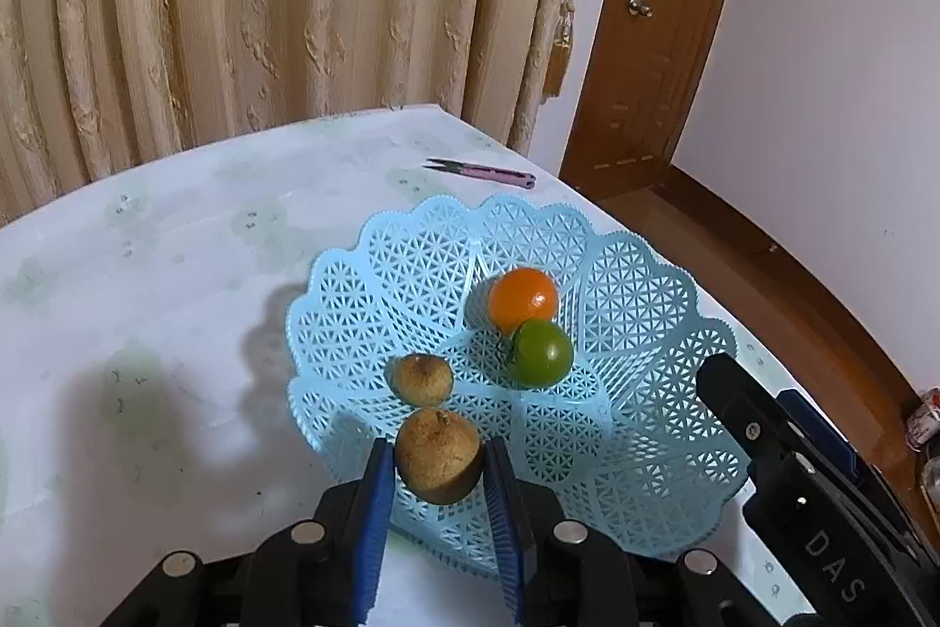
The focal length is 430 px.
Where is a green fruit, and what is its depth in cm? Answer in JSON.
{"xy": [541, 351], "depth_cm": 20.1}
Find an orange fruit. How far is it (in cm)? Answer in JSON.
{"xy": [522, 300], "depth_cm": 22.5}
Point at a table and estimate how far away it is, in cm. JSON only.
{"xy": [162, 312], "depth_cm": 23.6}
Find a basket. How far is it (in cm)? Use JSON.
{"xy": [625, 480], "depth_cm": 18.1}
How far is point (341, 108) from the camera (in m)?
0.817
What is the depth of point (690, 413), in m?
0.188
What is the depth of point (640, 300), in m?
0.234
